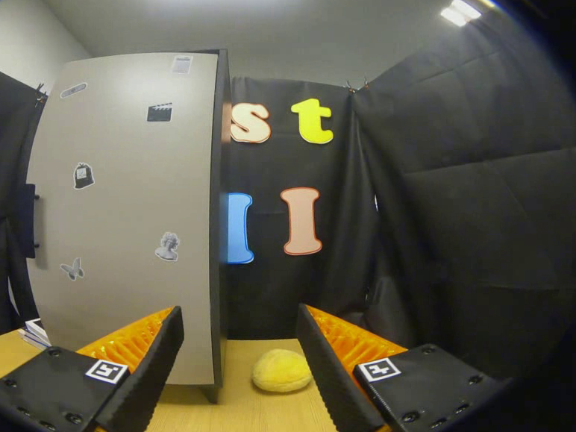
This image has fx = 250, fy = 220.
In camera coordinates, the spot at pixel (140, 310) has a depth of 32.0 centimeters.
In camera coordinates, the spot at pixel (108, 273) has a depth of 30.7 centimeters.
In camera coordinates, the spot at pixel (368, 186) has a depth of 102.2 centimeters.
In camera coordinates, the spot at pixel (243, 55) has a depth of 106.6 centimeters.
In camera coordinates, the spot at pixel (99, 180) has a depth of 30.5 centimeters.
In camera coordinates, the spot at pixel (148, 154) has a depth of 33.1 centimeters.
